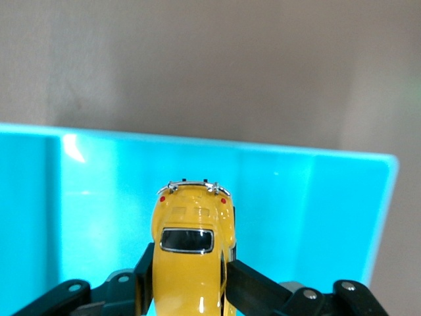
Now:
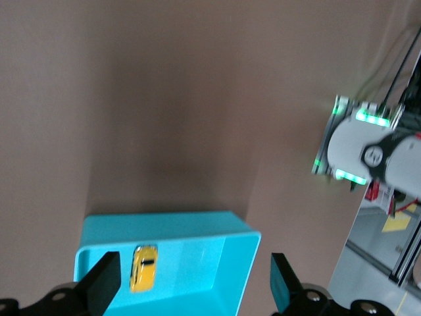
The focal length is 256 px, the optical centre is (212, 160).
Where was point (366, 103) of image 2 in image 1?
out of view
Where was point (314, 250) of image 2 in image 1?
out of view
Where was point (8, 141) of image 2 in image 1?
out of view
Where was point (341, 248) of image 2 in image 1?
out of view
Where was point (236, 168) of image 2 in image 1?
[317, 64]
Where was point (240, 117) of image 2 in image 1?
out of view
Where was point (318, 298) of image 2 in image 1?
on the gripper
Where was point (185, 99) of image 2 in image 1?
out of view
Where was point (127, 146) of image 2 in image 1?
out of view
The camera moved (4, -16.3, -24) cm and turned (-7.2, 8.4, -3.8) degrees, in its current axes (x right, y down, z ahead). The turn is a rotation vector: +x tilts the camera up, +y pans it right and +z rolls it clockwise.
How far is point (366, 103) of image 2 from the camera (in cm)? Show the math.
Same point in image 1: out of view, so can't triangulate
Depth by eye ≈ 64.2 cm
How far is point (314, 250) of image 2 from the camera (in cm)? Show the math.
Same point in image 1: out of view, so can't triangulate
Depth by eye ≈ 77.4 cm
